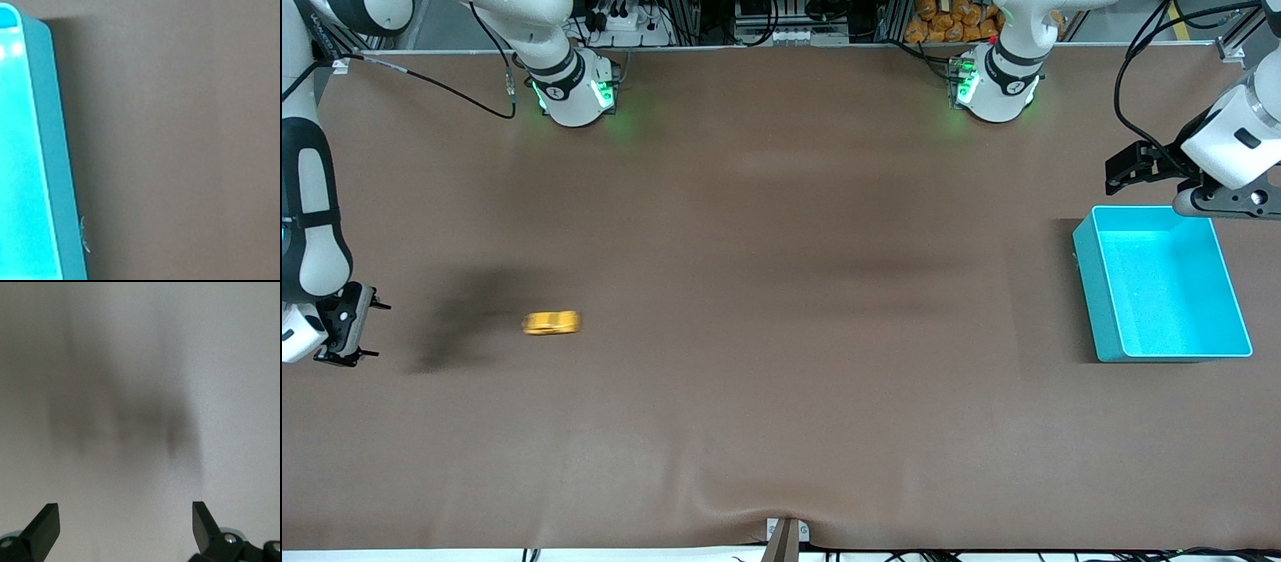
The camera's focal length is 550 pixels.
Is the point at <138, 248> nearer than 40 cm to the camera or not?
nope

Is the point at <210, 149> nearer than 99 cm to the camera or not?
yep

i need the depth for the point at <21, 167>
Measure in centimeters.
61.8 cm

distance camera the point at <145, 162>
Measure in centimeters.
59.4 cm

